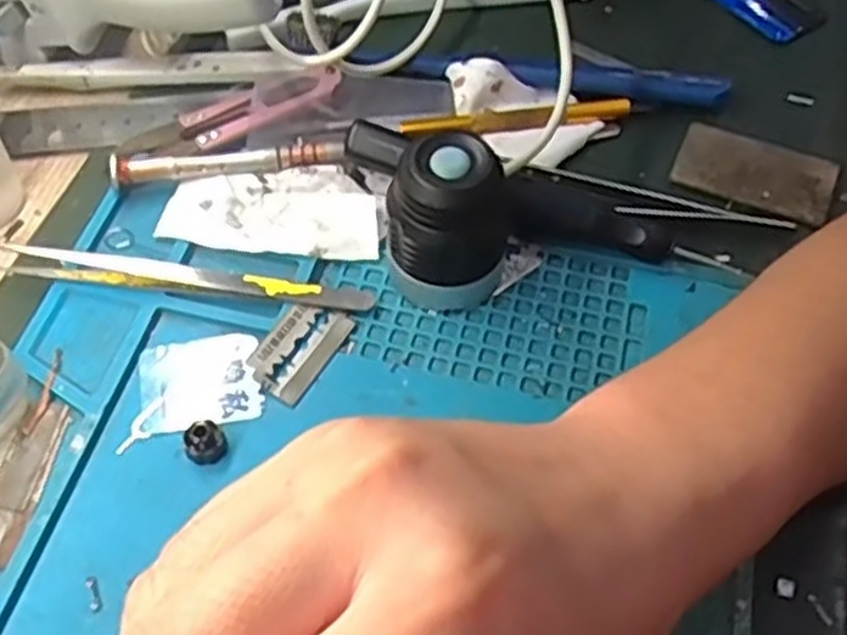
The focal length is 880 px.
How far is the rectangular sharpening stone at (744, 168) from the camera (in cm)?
34.8
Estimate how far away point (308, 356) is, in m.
0.299
